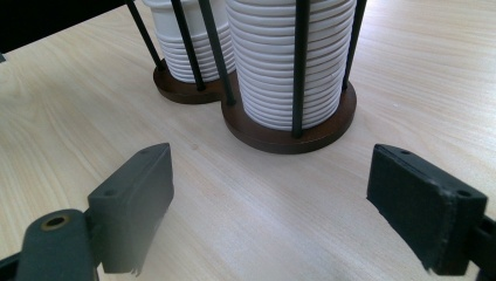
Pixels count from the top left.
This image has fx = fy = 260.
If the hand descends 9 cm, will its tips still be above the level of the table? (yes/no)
No
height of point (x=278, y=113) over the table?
2.7 cm
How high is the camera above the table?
14.2 cm
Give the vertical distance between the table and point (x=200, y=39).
5.2 cm
